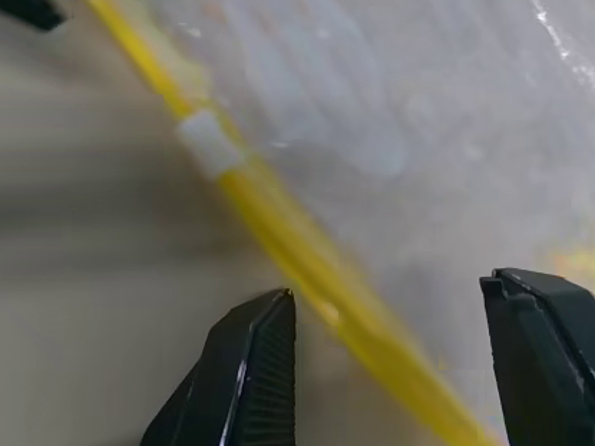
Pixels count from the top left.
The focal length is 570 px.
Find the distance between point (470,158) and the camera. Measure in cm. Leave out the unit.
14.6
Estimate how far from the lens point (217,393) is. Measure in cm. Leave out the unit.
7.0
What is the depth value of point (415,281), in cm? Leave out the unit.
12.0
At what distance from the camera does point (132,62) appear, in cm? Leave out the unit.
11.0
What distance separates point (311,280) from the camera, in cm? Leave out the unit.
10.9
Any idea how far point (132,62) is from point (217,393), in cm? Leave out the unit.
6.9
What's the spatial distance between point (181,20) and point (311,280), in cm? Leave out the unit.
5.8
